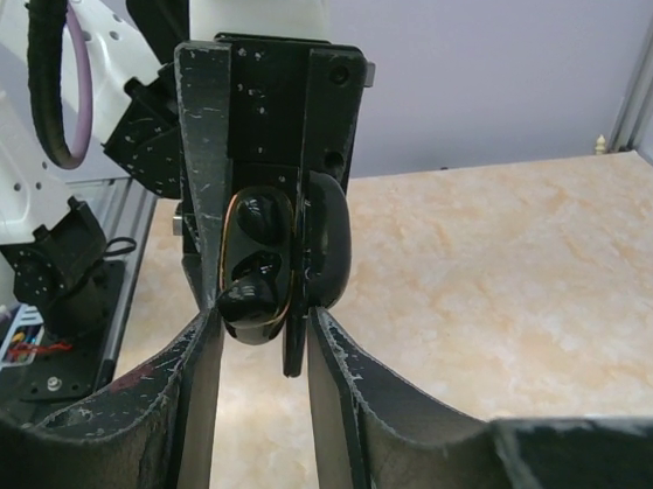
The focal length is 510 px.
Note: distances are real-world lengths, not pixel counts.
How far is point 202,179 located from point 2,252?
345 millimetres

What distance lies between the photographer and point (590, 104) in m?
0.80

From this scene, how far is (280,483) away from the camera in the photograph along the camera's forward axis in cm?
40.4

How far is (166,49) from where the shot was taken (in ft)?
0.93

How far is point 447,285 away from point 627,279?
19.2 cm

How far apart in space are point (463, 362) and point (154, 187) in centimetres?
33.1

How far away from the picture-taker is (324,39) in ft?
0.69

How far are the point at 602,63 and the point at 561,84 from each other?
58 millimetres

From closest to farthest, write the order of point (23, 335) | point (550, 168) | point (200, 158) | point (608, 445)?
point (608, 445) < point (200, 158) < point (23, 335) < point (550, 168)

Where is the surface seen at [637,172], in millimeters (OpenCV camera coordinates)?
(427, -100, 738)

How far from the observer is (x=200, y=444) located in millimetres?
98

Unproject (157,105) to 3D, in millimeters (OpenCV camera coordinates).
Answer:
(-105, -86, 304)

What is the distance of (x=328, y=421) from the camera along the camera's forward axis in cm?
9.7

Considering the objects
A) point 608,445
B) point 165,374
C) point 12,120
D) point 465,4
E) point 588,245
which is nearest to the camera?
point 608,445

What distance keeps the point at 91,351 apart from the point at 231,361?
0.15 meters

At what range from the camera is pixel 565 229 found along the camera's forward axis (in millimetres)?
646

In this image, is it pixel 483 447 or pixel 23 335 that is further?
pixel 23 335

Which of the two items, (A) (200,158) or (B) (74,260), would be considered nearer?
(A) (200,158)

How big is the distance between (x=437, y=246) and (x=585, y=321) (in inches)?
6.91

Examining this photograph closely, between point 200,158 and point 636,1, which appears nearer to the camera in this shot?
point 200,158

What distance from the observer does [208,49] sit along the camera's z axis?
7.25 inches

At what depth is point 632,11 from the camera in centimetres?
72.0

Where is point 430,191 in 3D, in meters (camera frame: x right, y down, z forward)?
(0.141, -0.073, 0.719)
